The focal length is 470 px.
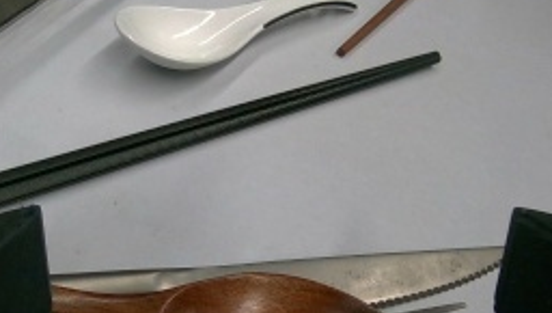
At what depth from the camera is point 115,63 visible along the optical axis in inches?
7.98

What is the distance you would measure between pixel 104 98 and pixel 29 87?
3.1 cm

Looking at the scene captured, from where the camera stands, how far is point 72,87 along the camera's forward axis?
7.44 inches

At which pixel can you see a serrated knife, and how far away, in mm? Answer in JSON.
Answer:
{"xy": [378, 268], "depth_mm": 157}

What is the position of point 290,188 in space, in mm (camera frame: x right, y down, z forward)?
(5, 12, 175)

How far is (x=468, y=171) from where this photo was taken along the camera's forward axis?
0.199m

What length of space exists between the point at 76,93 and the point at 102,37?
3.8 centimetres

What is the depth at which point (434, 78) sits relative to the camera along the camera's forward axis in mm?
236

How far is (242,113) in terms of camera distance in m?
0.191

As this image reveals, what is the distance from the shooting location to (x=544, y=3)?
0.307 metres

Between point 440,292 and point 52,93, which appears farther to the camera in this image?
point 52,93

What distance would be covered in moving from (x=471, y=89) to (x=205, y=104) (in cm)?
12.9

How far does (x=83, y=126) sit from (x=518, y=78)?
0.688 ft

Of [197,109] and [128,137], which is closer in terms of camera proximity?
[128,137]

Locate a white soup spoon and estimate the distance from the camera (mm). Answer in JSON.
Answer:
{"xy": [205, 29], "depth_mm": 211}

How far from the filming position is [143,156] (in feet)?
0.552

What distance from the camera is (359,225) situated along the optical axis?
0.558 ft

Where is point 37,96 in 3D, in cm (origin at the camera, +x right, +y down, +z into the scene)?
(-9.6, -2.5, 18.2)

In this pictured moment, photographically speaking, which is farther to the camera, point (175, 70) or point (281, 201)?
point (175, 70)
